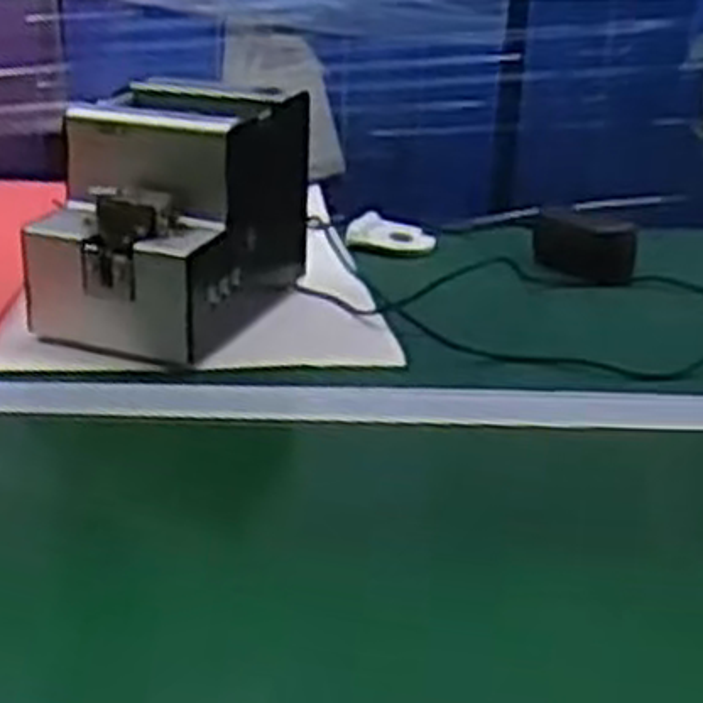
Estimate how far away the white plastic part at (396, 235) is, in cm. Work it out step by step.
Endpoints: (346, 226), (437, 243)
Actual size ≈ 7.5 cm
Size in pixels = √((437 − 346)² + (243 − 226)²) = 93 px
Focal length ≈ 1250 px
Depth = focal length × actual size ÷ size in pixels = 1250 × 7.5 ÷ 93 = 100.8 cm
